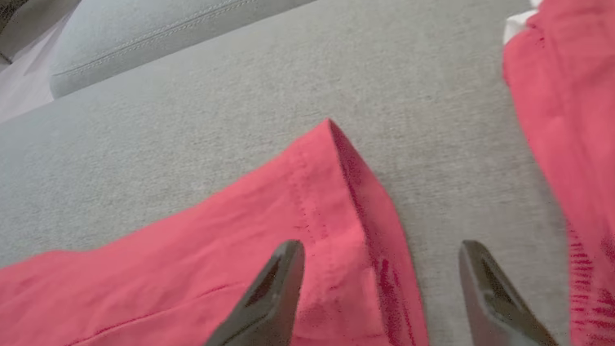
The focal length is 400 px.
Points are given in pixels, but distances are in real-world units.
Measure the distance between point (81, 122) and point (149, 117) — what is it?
3.10 inches

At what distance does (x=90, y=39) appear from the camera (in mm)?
580

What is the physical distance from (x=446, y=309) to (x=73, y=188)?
0.790 feet

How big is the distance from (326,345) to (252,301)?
2.15 inches

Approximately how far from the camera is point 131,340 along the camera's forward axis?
0.465ft

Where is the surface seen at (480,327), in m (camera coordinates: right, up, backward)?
(0.038, -0.034, -0.082)

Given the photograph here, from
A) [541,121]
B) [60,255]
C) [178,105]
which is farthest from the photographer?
[178,105]

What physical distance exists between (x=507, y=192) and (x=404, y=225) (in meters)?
0.041

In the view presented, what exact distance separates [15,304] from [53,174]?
14.3 centimetres

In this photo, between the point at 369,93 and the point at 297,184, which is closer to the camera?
the point at 297,184

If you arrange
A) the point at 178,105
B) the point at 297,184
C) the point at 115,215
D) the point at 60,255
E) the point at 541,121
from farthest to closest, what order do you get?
the point at 178,105 → the point at 115,215 → the point at 60,255 → the point at 297,184 → the point at 541,121

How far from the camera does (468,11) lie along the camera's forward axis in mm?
228

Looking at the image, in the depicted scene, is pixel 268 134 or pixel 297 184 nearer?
pixel 297 184

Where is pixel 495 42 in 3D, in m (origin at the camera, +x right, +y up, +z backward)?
(0.095, 0.066, -0.198)

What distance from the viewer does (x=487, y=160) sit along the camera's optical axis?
0.510ft

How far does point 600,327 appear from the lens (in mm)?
88

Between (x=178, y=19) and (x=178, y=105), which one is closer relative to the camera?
(x=178, y=105)

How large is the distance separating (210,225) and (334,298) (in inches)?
2.25

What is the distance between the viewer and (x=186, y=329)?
13.5 cm

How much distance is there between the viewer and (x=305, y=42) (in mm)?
277

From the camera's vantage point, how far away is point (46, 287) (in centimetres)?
17.5

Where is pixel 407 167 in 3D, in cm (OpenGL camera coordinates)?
(4.3, 0.2, -17.0)

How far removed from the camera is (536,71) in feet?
0.416
